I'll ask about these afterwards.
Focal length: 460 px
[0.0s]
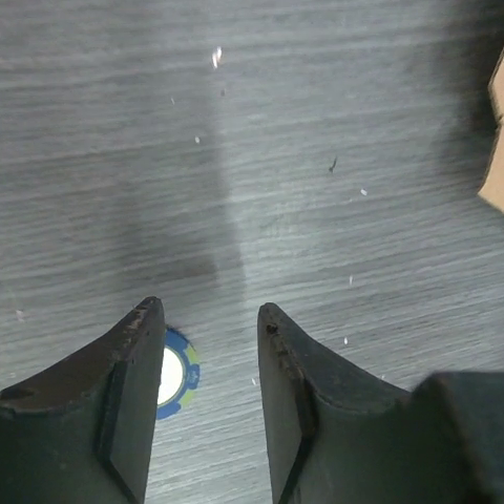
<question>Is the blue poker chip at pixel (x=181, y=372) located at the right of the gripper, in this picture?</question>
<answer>Nope</answer>
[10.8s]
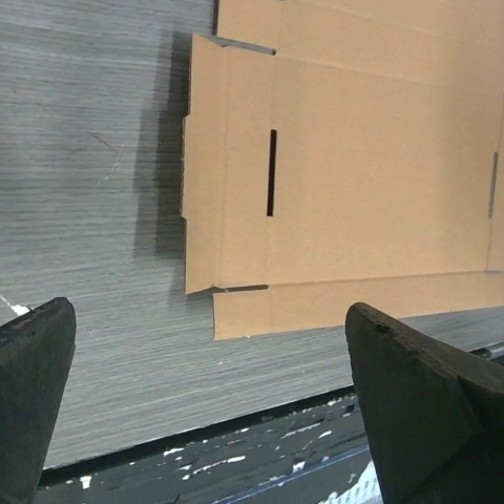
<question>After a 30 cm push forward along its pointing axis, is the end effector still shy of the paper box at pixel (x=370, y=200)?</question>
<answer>Nope</answer>
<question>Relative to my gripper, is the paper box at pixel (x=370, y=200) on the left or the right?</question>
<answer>Right</answer>
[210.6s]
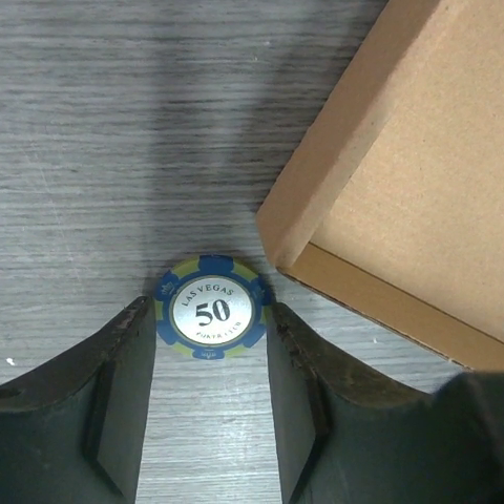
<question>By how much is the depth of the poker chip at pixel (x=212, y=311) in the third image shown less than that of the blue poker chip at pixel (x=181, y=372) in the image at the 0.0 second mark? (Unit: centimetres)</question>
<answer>2.9 cm</answer>
